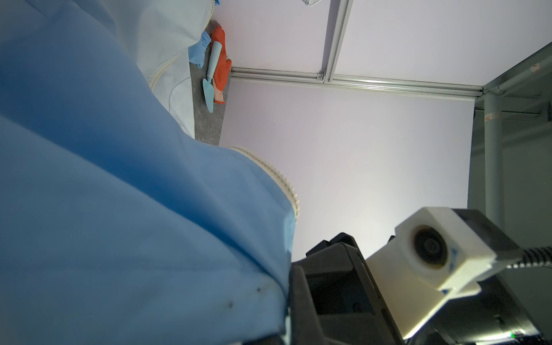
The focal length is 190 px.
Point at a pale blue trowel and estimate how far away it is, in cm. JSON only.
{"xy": [215, 52], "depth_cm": 57.7}
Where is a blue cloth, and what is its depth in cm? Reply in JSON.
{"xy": [198, 60], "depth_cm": 48.4}
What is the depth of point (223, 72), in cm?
64.6
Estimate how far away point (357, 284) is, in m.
0.121
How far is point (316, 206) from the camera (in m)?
0.738
